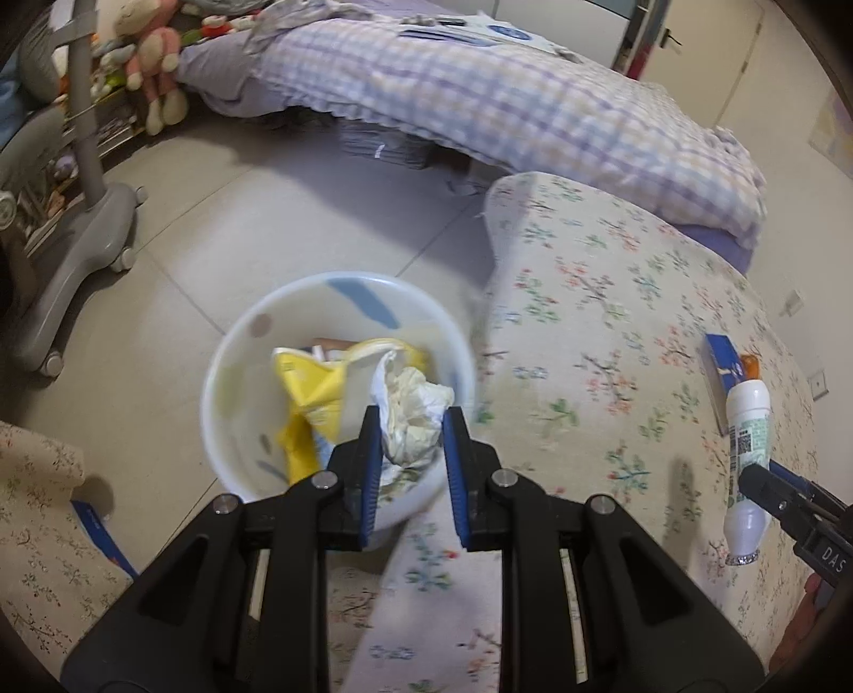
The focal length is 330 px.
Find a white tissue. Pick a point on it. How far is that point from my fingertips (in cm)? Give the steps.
Where the fingertips would meet: pixel (413, 422), depth ≈ 13.1 cm
White tissue: pixel (413, 405), depth ≈ 12.3 cm
Forward = object depth - fingertip depth = 12.3 - 13.1 = -0.8 cm
Right of the fingertips ≈ 0.0 cm
Down from the fingertips ≈ -0.9 cm
Straight-line distance = √(forward² + right² + down²) = √((-0.8)² + 0.0² + (-0.9)²) = 1.2 cm
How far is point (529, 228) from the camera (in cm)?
29.5
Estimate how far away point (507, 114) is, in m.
0.413
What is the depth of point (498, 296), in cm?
25.8
